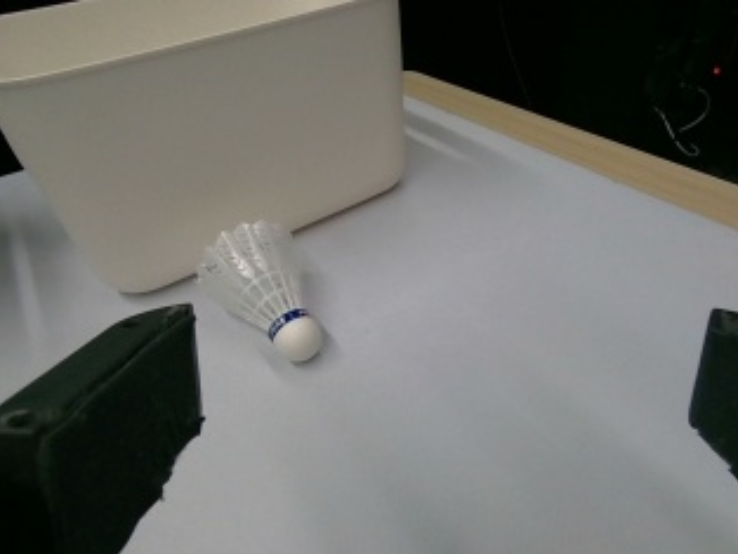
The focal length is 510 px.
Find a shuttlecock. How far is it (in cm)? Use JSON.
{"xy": [248, 269], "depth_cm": 28.6}
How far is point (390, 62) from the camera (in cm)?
34.8
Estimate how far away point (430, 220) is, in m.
0.39
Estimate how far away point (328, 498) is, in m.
0.23
